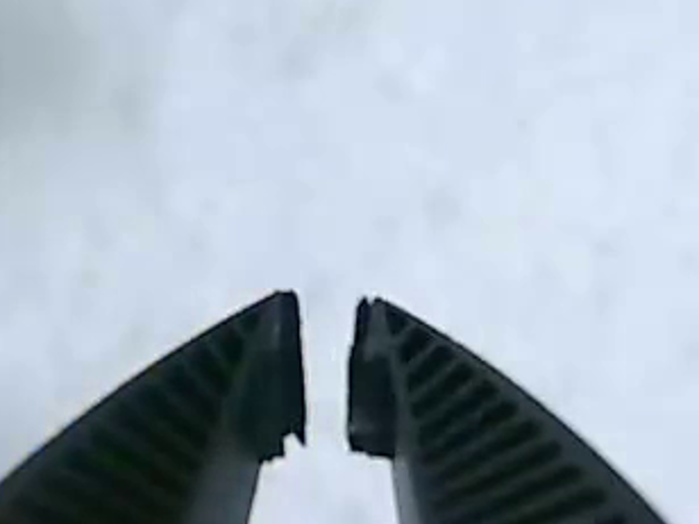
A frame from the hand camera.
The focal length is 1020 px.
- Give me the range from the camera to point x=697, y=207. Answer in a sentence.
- In camera coordinates, point x=697, y=207 has a depth of 216mm.
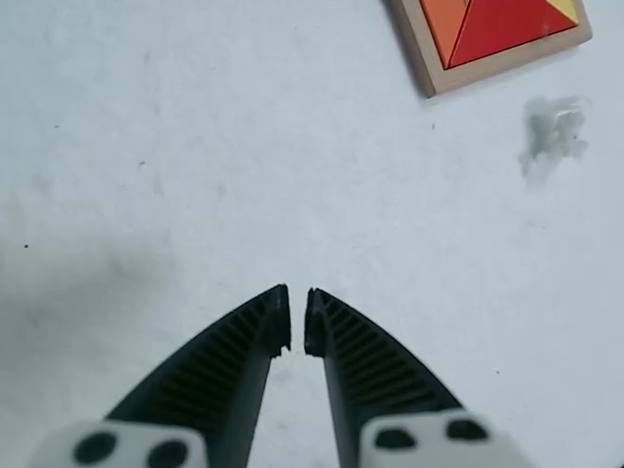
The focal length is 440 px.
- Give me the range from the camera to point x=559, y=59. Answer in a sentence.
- In camera coordinates, point x=559, y=59 has a depth of 273mm.
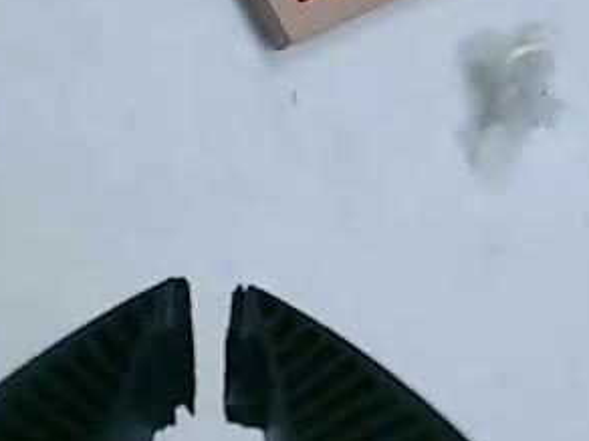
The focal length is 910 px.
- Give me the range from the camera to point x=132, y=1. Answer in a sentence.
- In camera coordinates, point x=132, y=1 has a depth of 254mm.
